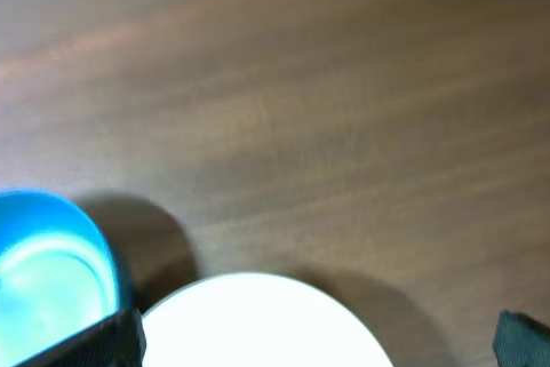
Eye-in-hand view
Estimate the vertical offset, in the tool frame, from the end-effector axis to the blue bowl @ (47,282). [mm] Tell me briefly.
It's 125 mm down in the gripper's frame.
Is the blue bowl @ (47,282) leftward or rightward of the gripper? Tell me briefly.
Left, I think.
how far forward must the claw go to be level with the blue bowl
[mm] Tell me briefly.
Looks like 171 mm.
